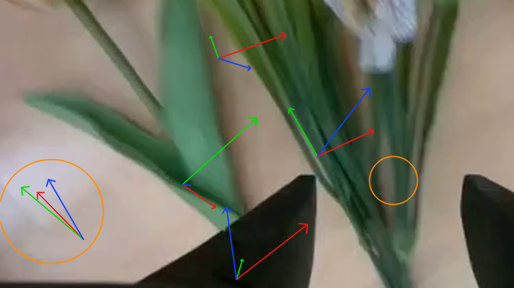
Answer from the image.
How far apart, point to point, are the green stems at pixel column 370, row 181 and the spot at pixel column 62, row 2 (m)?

0.113

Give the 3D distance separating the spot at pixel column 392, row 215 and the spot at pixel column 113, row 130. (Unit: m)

0.103

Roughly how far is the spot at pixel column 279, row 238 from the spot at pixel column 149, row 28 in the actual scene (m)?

0.111

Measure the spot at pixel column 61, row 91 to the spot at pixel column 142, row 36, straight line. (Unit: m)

0.038

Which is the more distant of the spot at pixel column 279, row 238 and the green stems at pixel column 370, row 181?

green stems at pixel column 370, row 181

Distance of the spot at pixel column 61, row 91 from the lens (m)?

0.174

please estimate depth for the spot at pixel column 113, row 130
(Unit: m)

0.167

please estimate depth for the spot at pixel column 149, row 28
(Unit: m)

0.161

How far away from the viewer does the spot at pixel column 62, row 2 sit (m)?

0.143

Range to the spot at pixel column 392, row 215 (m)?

0.153

